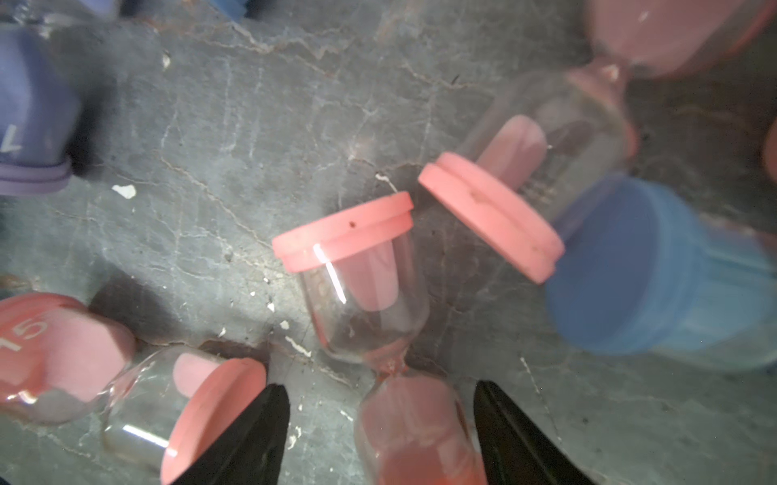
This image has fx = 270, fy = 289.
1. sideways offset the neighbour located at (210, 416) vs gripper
0.055 meters left
